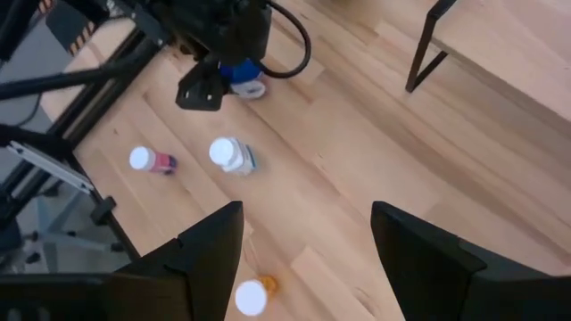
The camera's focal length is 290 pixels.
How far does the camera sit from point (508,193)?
~382 mm.
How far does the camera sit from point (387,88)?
~454 mm.
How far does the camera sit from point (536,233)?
~366 mm.
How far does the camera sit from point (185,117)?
~553 mm.
